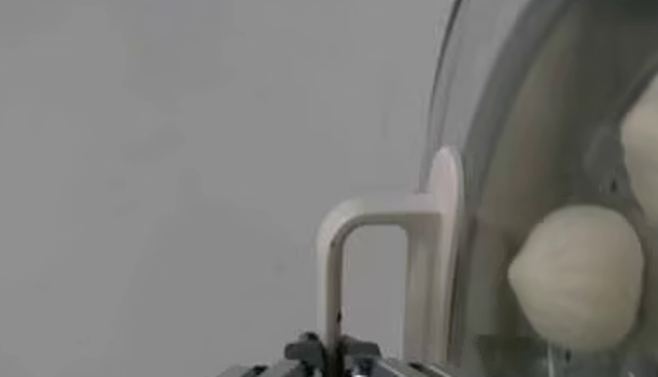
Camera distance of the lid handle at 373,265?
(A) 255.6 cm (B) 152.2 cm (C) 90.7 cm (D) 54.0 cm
D
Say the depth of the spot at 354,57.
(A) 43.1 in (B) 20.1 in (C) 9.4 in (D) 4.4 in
B
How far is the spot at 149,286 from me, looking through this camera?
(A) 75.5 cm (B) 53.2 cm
B
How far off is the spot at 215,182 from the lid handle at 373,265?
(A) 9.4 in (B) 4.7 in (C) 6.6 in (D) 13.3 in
C
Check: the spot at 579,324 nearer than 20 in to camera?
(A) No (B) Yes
B
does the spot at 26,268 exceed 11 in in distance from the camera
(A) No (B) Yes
B
